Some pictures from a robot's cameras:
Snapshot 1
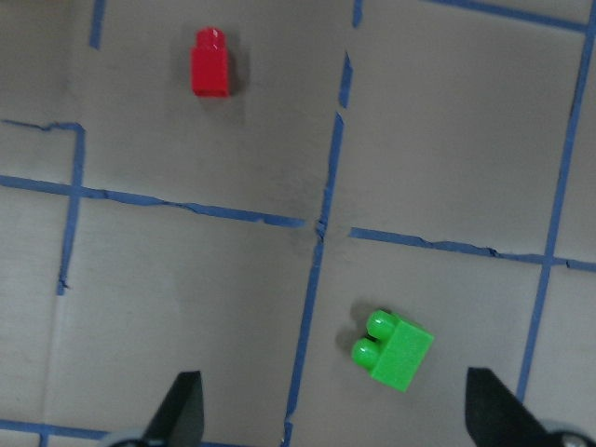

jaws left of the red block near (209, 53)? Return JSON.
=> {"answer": false}
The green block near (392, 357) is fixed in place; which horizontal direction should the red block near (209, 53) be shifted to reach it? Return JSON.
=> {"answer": "right"}
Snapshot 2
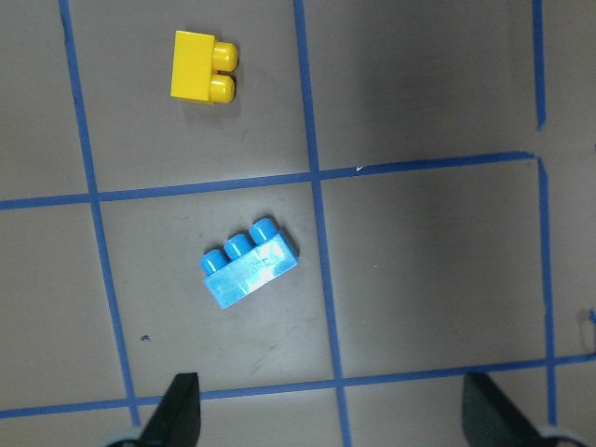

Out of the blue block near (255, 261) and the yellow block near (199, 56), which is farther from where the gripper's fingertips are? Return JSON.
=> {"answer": "yellow block"}
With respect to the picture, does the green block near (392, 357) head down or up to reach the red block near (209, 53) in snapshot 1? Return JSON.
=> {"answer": "up"}
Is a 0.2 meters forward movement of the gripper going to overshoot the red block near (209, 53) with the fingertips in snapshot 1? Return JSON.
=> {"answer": false}
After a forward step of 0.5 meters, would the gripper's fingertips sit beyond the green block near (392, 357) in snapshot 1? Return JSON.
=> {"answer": true}
